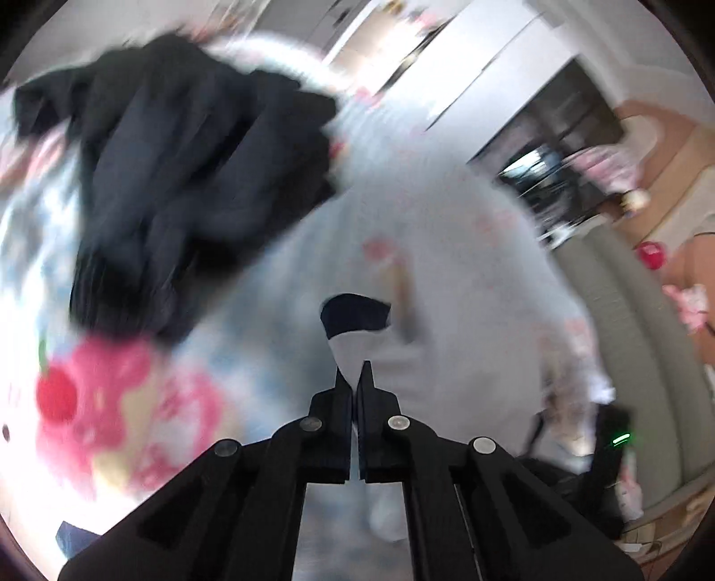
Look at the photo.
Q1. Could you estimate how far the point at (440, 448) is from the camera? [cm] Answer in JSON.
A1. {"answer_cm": 6.6}

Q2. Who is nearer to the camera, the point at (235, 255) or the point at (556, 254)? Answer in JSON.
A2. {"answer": "point at (235, 255)"}

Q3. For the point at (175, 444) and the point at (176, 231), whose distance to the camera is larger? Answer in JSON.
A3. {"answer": "point at (176, 231)"}

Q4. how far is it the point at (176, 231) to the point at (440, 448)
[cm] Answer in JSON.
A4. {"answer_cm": 15.0}

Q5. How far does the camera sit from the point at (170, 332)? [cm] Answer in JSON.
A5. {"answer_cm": 12.4}

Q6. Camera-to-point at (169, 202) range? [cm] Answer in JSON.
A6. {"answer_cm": 11.4}

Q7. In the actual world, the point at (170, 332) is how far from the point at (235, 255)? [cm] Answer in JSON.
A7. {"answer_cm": 7.8}

